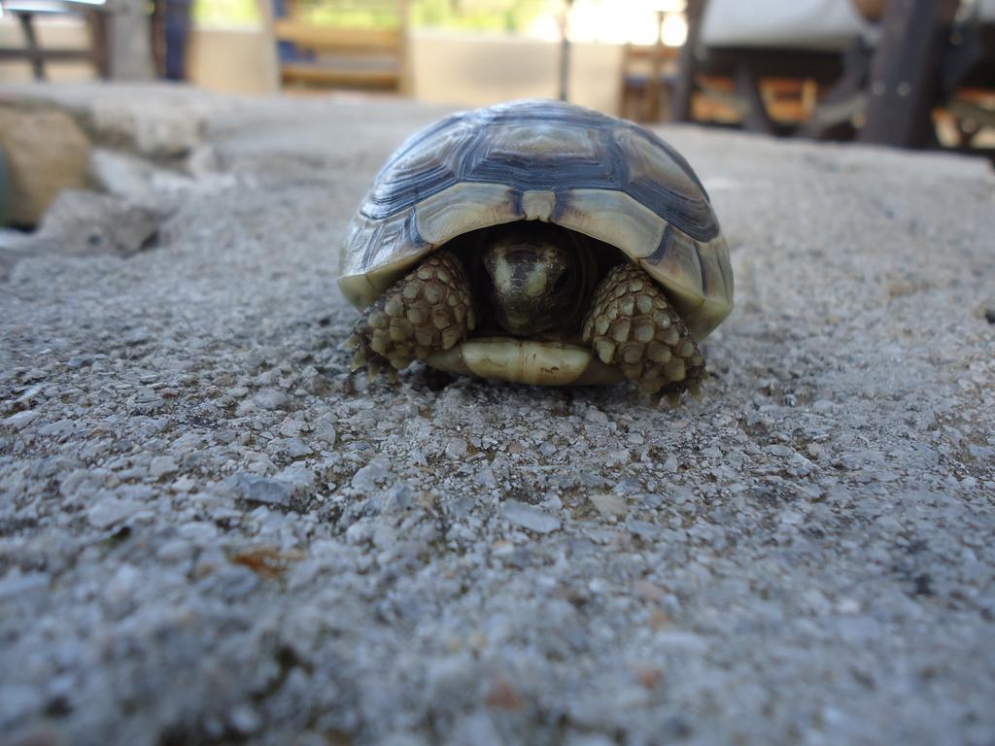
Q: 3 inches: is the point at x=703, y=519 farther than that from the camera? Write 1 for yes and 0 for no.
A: 1
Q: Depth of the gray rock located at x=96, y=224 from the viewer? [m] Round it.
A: 0.29 meters
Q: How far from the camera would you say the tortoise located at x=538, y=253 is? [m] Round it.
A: 0.18 meters
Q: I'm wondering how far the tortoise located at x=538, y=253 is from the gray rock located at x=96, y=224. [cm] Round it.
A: 17 centimeters
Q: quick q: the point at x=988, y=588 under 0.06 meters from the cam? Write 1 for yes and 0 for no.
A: 0
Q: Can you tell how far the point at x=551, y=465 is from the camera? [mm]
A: 166 millimeters
